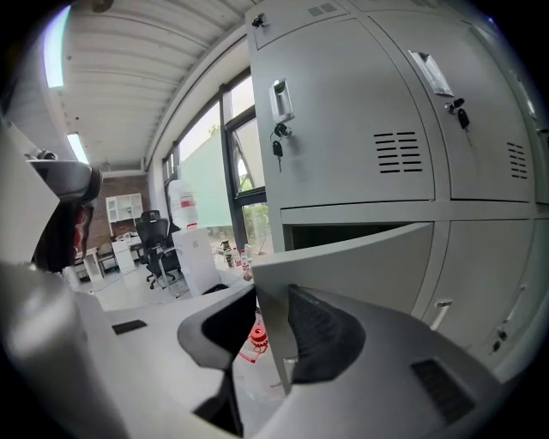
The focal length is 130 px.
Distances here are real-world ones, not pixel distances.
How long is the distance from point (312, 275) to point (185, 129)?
2875 millimetres

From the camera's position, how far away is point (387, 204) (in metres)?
0.152

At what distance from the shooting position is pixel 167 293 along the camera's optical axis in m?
1.303

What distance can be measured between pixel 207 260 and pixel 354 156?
1378 millimetres

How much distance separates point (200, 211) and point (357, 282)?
7.274 feet

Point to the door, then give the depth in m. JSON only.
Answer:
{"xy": [359, 257], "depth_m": 0.094}

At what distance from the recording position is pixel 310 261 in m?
0.095

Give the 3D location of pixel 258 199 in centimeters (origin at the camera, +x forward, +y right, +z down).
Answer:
(120.4, -15.2, -20.2)

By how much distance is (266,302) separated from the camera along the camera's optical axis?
9.7 cm

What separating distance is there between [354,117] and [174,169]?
3.093 m

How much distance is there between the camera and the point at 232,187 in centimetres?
127.9

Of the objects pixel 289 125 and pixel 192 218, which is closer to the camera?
pixel 289 125

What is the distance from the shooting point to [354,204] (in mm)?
178

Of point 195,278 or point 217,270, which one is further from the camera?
point 217,270

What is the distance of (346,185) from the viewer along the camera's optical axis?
0.179 metres

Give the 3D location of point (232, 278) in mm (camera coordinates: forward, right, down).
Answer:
(1131, -402, 543)

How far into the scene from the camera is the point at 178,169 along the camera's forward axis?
2.102 meters
